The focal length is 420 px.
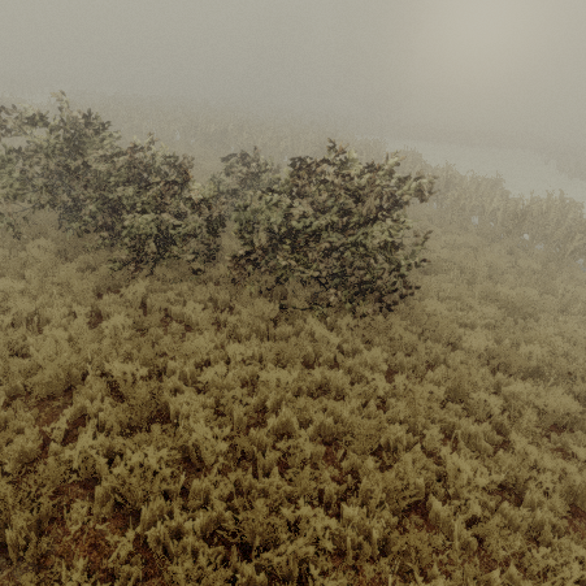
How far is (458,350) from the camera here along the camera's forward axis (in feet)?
27.9

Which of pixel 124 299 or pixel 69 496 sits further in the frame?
pixel 124 299

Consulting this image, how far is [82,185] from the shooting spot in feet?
29.0

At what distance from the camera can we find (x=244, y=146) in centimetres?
2400

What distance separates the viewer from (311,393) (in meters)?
7.20

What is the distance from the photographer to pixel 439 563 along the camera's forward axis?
5.10 meters

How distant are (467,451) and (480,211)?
43.2 feet

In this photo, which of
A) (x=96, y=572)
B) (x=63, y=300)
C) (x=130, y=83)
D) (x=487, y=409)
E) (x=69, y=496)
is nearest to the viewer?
(x=96, y=572)

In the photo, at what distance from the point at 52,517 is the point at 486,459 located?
17.9ft

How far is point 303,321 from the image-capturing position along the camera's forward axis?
8.35 metres

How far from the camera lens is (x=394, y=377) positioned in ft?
24.2

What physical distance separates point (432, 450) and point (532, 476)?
4.04ft

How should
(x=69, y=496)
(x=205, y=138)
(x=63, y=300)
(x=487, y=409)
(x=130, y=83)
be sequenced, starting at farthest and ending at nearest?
1. (x=130, y=83)
2. (x=205, y=138)
3. (x=63, y=300)
4. (x=487, y=409)
5. (x=69, y=496)

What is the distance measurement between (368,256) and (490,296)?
381 centimetres

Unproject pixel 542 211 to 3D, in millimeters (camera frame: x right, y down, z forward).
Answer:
(8926, -3039, 15193)

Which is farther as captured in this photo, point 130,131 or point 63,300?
point 130,131

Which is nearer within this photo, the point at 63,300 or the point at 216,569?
the point at 216,569

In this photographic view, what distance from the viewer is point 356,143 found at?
29.0 metres

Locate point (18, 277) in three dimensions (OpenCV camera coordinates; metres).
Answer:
(-5.97, -0.37, 8.74)

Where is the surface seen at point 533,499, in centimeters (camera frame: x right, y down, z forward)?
(300, 255, 576)
